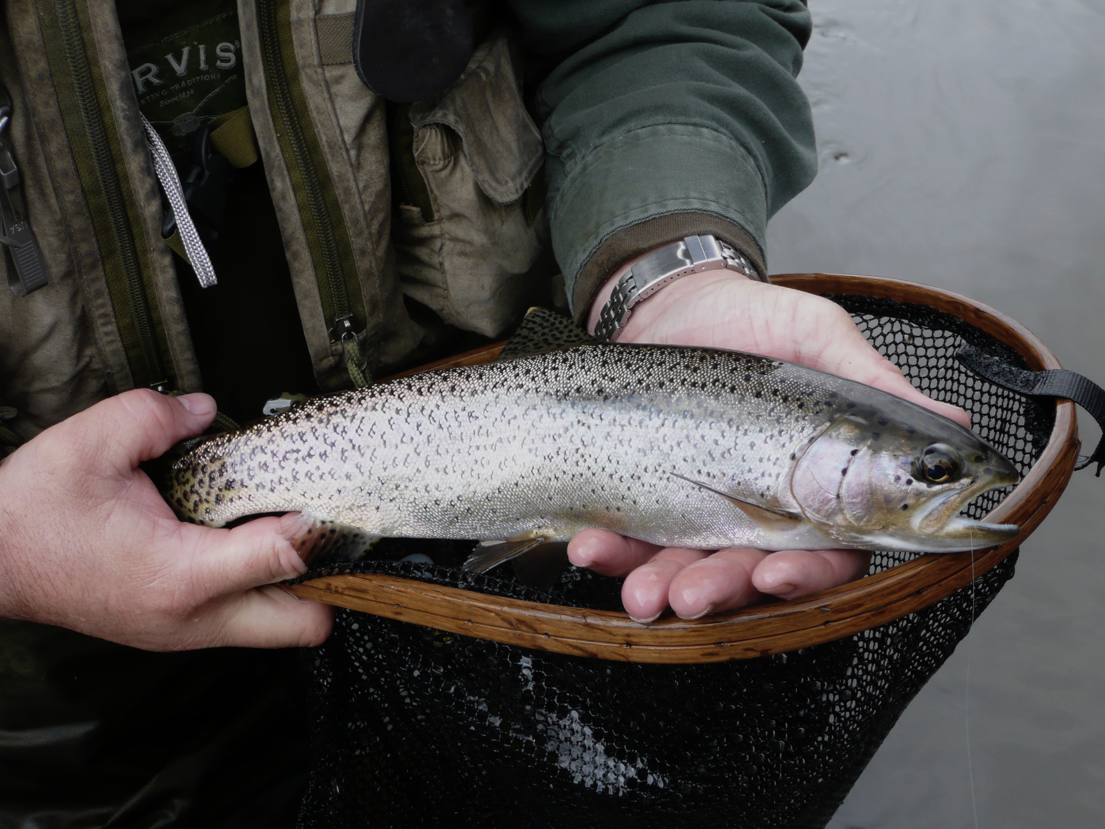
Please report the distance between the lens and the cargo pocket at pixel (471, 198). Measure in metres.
0.516 m.
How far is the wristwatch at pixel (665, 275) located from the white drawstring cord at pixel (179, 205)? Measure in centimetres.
21.2 cm.
